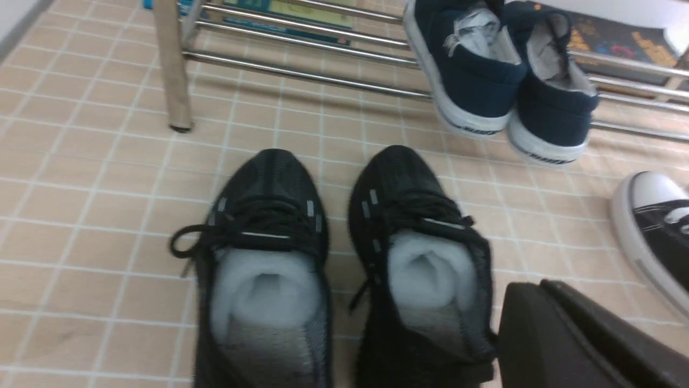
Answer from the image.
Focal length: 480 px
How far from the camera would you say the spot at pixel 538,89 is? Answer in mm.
413 millimeters
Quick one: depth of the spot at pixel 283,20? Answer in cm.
62.3 centimeters
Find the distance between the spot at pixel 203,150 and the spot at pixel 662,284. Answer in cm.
43.7 centimeters
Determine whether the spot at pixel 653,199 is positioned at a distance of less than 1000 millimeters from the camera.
yes
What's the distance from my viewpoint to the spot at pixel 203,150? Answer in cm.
47.1 centimeters
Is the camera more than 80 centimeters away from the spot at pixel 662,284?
no
